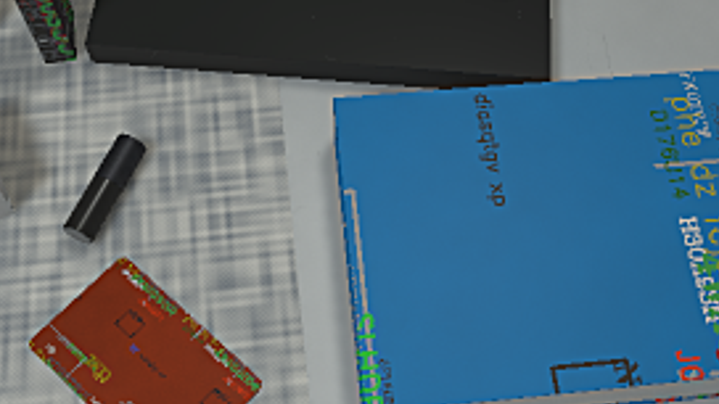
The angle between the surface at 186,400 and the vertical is 90 deg.
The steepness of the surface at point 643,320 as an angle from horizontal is 0 deg.
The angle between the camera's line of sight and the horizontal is 65 deg.
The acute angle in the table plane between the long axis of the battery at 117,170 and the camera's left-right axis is 68 deg.
